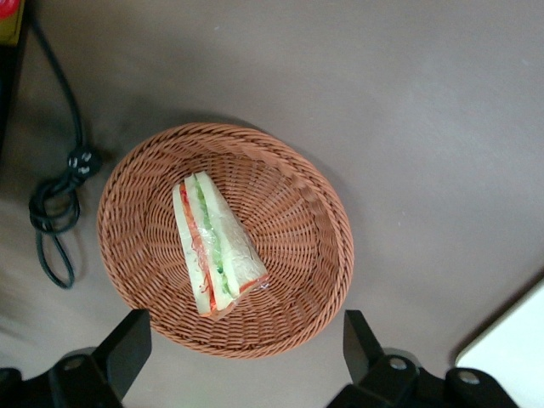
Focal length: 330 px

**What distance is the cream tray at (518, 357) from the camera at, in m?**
About 0.432 m

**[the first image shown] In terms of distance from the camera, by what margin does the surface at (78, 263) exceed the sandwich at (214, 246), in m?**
About 0.146 m

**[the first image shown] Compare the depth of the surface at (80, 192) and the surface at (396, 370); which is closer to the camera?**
The surface at (396, 370)

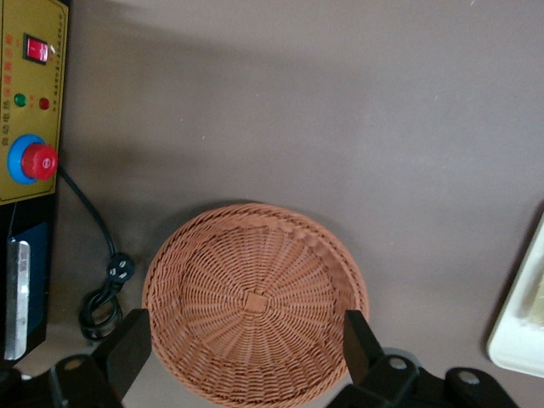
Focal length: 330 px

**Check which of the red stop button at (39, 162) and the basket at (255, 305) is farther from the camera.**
The basket

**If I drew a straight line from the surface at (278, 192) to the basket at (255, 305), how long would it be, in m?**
About 0.164 m

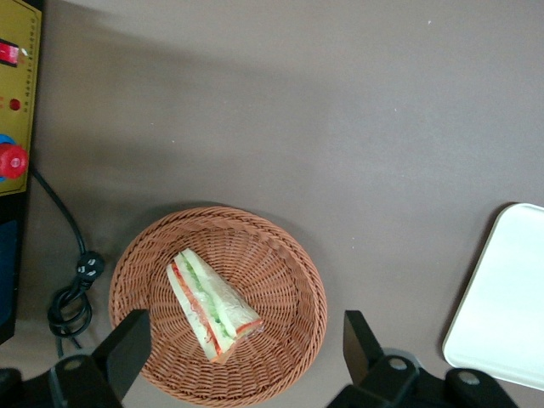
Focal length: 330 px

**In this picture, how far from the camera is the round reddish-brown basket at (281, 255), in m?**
About 0.464 m

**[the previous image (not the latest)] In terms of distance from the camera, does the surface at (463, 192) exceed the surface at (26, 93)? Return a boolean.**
True

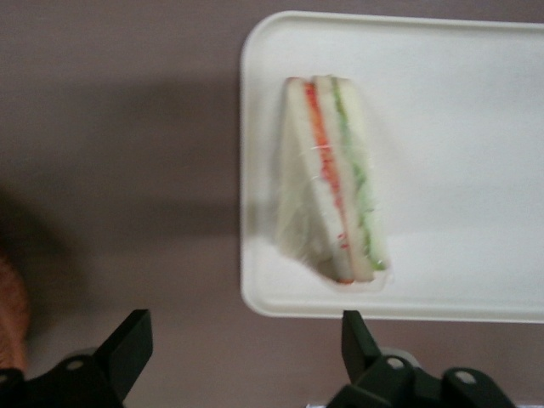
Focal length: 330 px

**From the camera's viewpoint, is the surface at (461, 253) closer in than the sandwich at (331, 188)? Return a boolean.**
False

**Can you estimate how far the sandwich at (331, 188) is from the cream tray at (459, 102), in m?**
About 0.121 m

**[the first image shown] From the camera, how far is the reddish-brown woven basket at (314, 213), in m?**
About 0.376 m

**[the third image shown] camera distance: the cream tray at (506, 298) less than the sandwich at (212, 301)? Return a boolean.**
False

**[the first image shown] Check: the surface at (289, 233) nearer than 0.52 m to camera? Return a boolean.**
True

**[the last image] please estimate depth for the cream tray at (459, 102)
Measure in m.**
About 0.257 m

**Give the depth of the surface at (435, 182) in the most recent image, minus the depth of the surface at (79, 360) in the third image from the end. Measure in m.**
0.177 m

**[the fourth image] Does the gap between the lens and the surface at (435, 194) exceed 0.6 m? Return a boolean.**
False

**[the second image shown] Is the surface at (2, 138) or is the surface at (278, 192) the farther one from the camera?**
The surface at (278, 192)

